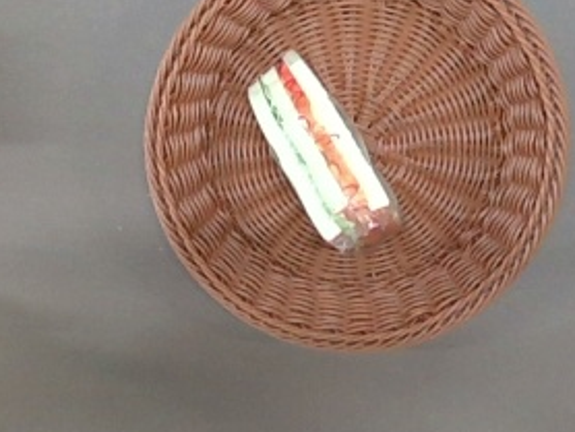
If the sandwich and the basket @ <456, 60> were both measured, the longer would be the basket.
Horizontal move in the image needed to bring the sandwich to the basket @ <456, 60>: right.
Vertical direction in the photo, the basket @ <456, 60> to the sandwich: down.
